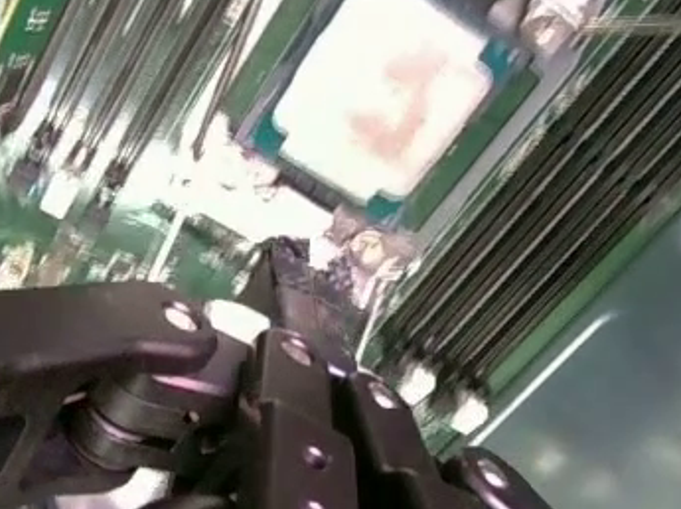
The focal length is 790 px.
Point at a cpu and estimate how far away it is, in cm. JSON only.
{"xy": [399, 85], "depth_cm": 19.2}
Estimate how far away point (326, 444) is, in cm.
9.8
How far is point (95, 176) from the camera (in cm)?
20.9
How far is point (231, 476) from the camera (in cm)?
9.9
